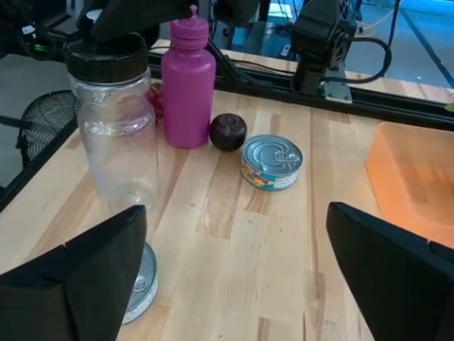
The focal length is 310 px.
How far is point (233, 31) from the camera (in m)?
2.799
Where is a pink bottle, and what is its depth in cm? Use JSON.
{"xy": [188, 85], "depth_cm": 39.9}
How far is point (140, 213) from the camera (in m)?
0.098
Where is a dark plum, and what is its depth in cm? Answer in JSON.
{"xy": [228, 132], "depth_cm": 44.7}
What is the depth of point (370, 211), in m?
0.412
